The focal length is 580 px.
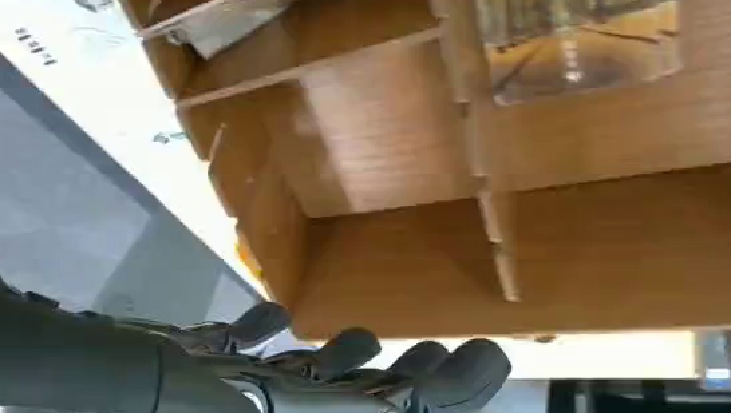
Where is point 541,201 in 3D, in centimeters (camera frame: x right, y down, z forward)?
(6.8, -0.2, 23.0)

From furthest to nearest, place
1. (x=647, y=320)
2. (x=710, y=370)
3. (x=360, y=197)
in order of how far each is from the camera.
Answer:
(x=710, y=370) > (x=360, y=197) > (x=647, y=320)

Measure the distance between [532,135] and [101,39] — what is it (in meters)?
0.192

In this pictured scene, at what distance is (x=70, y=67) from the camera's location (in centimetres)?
27.4

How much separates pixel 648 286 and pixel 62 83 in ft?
0.910

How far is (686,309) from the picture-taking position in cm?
18.7

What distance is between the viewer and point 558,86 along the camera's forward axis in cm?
20.7

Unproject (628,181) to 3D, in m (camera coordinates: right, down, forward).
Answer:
(0.098, -0.009, 0.221)

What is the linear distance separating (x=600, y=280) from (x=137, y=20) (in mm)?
178

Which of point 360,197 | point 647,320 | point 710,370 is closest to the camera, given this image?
point 647,320

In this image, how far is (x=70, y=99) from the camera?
29.6cm

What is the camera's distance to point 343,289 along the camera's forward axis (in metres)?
0.242

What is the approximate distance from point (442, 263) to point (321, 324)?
0.180 feet

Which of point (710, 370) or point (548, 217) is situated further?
point (710, 370)

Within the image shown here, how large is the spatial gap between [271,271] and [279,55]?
0.300ft

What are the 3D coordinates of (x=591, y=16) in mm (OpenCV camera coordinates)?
(72, -61, 191)

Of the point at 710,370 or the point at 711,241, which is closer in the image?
the point at 711,241

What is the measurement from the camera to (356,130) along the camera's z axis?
0.769 ft

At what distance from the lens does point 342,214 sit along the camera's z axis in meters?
0.265

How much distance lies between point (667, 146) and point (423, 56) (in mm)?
92

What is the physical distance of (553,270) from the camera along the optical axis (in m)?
0.211

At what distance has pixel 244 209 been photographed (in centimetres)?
22.6
